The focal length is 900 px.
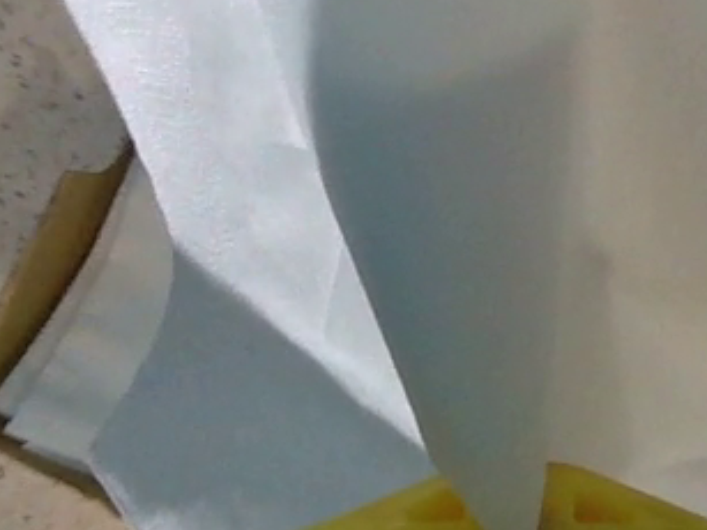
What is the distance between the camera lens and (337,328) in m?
0.111

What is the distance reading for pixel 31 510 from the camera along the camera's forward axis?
29.2cm

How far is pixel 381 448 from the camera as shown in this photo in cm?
10.8

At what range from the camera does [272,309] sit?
0.383ft

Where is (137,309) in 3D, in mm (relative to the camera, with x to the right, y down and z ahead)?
(-54, 11, 241)

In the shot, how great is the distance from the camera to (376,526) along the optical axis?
78 millimetres

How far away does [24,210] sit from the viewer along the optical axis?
290 millimetres

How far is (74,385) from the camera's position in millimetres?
233

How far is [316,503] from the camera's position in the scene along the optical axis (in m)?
0.112

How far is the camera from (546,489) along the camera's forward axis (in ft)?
0.269

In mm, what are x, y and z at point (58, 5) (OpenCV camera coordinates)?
(-89, -80, 286)
